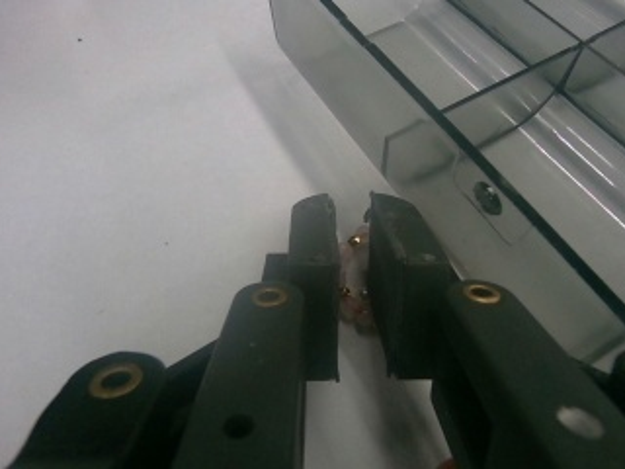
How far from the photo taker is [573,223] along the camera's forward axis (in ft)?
0.362

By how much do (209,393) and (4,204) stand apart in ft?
0.381

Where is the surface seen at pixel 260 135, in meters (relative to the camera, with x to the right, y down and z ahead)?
(-0.016, -0.031, 0.134)

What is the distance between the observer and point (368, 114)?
0.335 feet

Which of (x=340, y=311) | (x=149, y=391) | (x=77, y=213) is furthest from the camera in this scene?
(x=77, y=213)

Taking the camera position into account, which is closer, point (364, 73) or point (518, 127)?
point (364, 73)

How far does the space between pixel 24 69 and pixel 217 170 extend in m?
0.092

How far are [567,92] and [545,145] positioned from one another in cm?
1.6

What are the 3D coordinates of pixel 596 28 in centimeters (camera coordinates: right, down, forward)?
(9.9, -7.2, 14.6)

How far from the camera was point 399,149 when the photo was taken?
96 millimetres

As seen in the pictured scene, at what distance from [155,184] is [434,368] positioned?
9.5cm

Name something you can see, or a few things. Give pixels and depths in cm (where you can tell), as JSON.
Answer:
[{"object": "small beaded trinket", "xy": [356, 284], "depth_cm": 9.7}, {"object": "clear compartment box", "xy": [530, 126]}]

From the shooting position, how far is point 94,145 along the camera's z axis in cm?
13.7

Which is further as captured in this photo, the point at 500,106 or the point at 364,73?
the point at 500,106

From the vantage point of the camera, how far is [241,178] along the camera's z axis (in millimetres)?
127

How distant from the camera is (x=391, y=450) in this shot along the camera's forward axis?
0.090m

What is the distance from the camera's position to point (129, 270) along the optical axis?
0.115 meters

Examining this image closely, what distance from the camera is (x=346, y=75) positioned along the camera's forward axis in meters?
0.100
